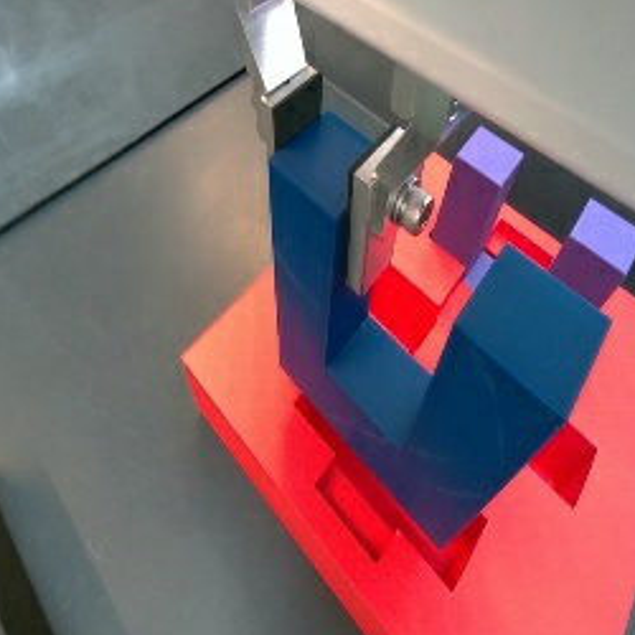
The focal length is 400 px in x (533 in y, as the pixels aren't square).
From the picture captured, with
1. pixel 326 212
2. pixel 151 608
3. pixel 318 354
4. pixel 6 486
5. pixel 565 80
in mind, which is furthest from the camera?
pixel 6 486

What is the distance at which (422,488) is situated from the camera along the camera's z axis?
0.542 feet

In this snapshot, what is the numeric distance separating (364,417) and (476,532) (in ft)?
0.277

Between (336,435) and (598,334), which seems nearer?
(598,334)

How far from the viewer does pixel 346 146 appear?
14.0 centimetres

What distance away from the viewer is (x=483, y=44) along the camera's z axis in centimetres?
6.4

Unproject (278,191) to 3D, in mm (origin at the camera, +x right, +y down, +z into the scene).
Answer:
(-14, -33, 140)

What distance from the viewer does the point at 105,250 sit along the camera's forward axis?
0.328 m

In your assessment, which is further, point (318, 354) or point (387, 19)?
point (318, 354)

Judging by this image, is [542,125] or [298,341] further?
[298,341]

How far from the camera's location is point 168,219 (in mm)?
346

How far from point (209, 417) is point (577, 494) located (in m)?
0.213

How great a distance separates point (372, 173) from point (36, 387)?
273 millimetres

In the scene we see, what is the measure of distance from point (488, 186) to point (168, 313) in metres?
0.233

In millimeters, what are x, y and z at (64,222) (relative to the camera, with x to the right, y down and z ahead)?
(-222, -63, 340)

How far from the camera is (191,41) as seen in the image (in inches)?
16.25

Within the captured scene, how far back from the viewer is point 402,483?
176 millimetres

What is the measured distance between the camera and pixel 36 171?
1.117 ft

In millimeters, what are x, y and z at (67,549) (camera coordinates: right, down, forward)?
(-148, 103, 229)

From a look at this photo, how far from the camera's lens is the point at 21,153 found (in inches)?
13.17

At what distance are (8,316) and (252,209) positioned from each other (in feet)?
0.663

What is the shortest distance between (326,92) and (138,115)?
200 mm

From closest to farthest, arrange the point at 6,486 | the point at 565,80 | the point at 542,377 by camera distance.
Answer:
the point at 565,80
the point at 542,377
the point at 6,486
